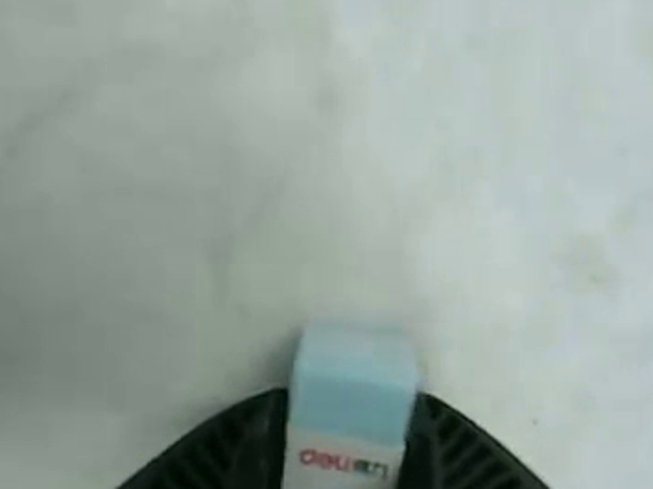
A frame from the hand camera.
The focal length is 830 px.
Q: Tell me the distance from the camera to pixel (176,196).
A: Measured from the camera, pixel (176,196) is 13.2 centimeters away.
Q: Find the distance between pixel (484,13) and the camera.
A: In this image, the depth of pixel (484,13) is roughly 12.2 centimeters.
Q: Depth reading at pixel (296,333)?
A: Pixel (296,333) sits 13.9 centimeters from the camera.
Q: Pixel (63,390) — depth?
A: The photo places pixel (63,390) at a depth of 14.3 centimeters.
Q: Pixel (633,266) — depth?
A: From the lens, pixel (633,266) is about 13.5 centimeters away.
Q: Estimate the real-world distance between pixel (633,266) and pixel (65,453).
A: The real-world distance between pixel (633,266) and pixel (65,453) is approximately 10.2 centimeters.
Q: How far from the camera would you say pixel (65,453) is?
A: The depth of pixel (65,453) is 14.6 centimeters.
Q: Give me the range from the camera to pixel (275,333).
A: Pixel (275,333) lies at roughly 13.9 centimeters from the camera.
